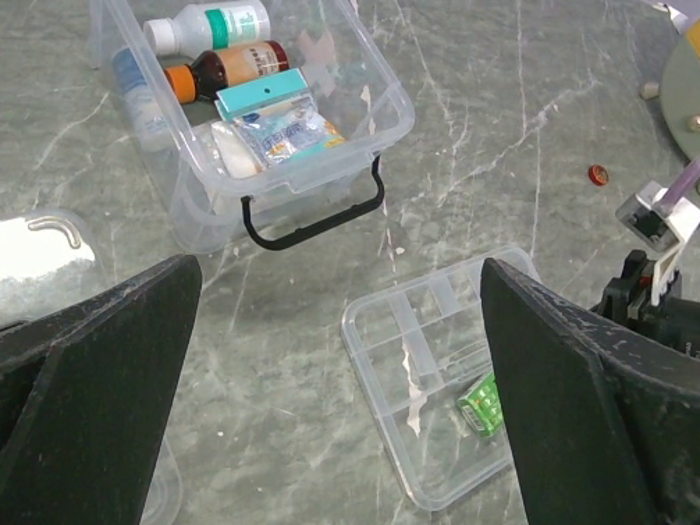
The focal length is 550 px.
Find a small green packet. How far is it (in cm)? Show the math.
Pixel: (480, 404)
Edge pixels: (474, 383), (487, 436)
Apparent size = sqrt((487 - 474)^2 + (436 - 383)^2) = 55 px
Physical size: about 4.1 cm
Distance from the camera = focal length * physical size / apparent size = 550 * 4.1 / 55 = 41.0 cm
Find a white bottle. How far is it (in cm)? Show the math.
Pixel: (202, 28)
Edge pixels: (201, 4), (212, 48)
Apparent size = sqrt((212 - 201)^2 + (48 - 4)^2) = 45 px
Physical size: about 3.7 cm
Distance from the camera = focal length * physical size / apparent size = 550 * 3.7 / 45 = 45.2 cm
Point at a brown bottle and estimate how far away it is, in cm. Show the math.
Pixel: (224, 67)
Edge pixels: (219, 49), (234, 85)
Apparent size = sqrt((234 - 219)^2 + (85 - 49)^2) = 39 px
Physical size: about 3.2 cm
Distance from the camera = focal length * physical size / apparent size = 550 * 3.2 / 39 = 45.1 cm
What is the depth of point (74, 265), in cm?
36.8
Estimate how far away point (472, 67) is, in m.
0.630
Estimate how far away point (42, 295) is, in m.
0.352
